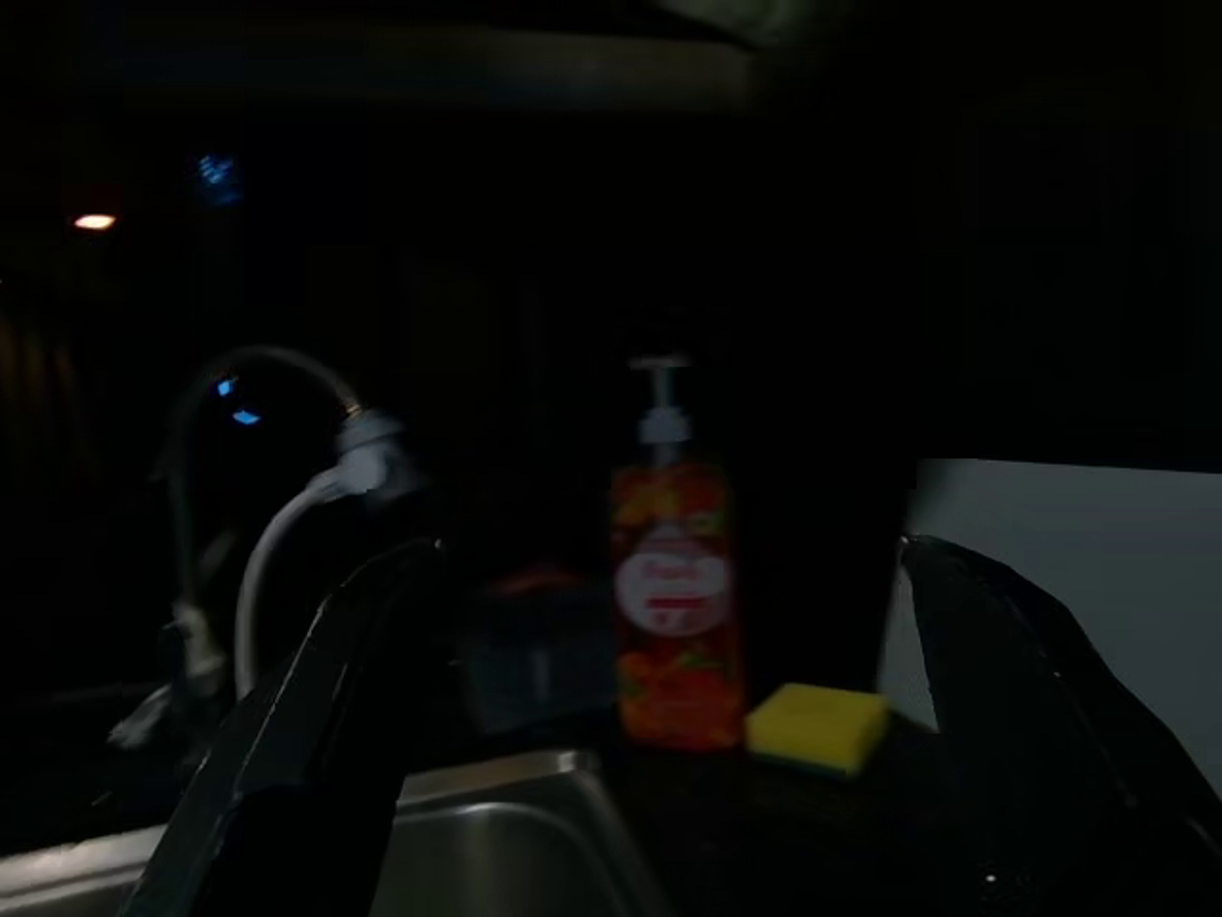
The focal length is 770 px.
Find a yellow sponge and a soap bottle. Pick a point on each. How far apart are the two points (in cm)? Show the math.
Yellow sponge: pixel (820, 726), depth ≈ 48.6 cm
Soap bottle: pixel (673, 612), depth ≈ 50.2 cm
Offset in the image plane ≈ 11.6 cm
Depth offset = 50.2 - 48.6 = 1.6 cm
Distance = √(offset in the image plane² + depth offset²) = √(11.6² + 1.6²) = 11.7 cm
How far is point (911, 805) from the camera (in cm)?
44.0
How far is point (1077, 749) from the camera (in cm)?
7.0
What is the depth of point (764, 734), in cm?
49.6
